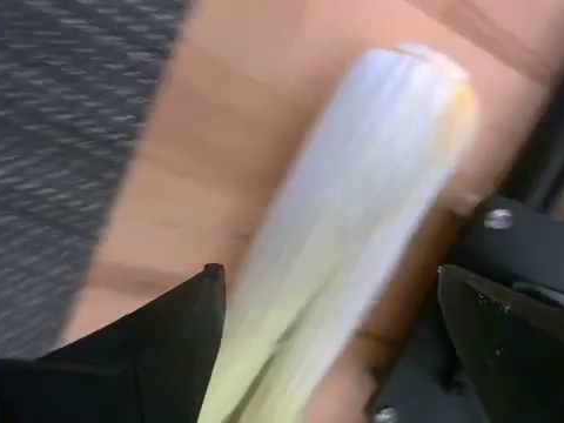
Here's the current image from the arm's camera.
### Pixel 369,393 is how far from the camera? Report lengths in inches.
8.1

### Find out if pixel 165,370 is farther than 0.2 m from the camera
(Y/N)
N

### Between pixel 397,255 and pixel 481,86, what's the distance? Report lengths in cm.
8.6

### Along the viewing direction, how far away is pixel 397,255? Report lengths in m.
0.140

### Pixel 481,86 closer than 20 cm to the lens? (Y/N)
Y

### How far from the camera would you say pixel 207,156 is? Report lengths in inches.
5.8

